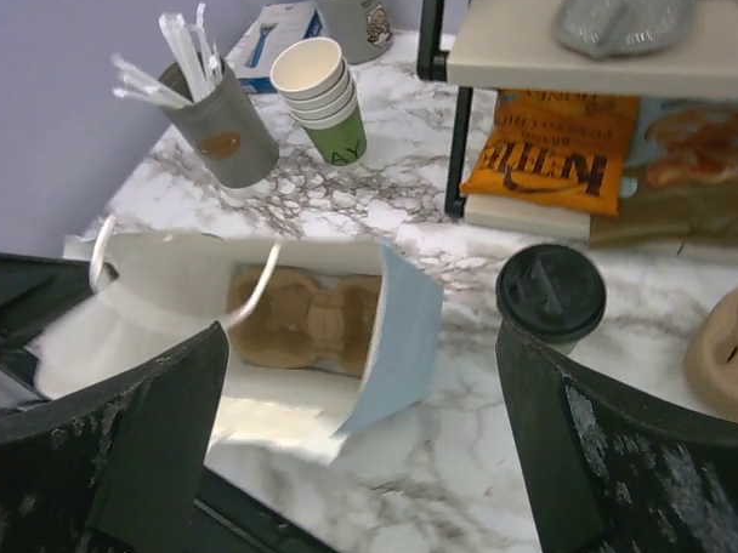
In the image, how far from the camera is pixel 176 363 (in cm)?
11.5

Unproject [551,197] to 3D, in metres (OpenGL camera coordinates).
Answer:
(0.197, 0.086, -0.509)

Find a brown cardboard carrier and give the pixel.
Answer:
(306, 318)

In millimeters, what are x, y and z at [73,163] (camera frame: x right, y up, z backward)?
(-457, 176, -741)

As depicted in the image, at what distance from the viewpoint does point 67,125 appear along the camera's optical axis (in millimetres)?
717

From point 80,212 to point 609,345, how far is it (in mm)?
788

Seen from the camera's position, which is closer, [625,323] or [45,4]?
[625,323]

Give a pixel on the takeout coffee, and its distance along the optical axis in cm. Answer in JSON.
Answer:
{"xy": [550, 294], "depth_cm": 38.8}

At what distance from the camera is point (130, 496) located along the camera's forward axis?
9.3 cm

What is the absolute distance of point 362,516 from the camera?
1.500ft

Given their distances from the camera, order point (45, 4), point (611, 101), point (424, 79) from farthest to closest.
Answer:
point (45, 4) > point (611, 101) > point (424, 79)

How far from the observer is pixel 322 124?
22.80 inches

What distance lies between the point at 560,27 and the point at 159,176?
2.084 feet

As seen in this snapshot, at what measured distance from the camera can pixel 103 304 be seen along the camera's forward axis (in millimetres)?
332

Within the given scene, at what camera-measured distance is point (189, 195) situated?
730mm

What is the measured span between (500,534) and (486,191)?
353 millimetres

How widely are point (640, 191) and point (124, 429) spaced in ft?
1.754

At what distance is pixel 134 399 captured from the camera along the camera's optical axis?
9.5 cm

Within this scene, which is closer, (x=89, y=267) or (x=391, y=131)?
(x=89, y=267)
